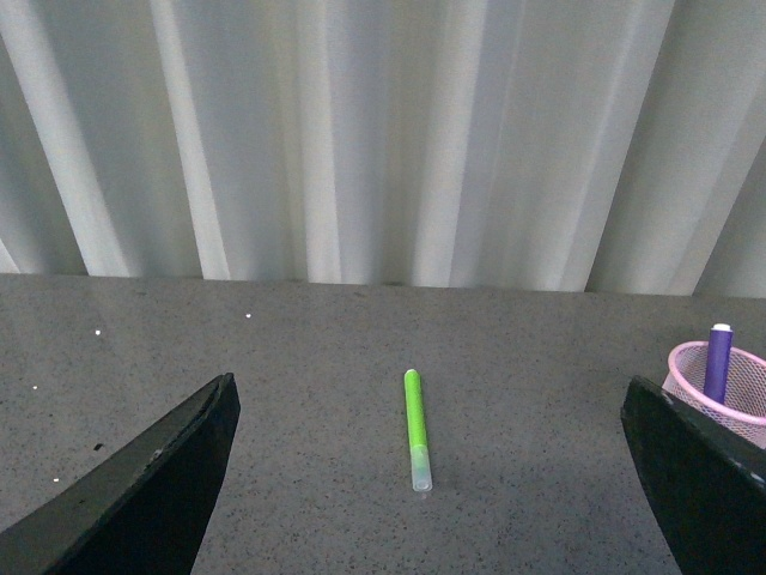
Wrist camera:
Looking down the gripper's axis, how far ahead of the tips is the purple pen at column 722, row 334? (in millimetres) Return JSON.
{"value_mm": 248}
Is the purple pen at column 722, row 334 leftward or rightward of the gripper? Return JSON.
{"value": "right"}
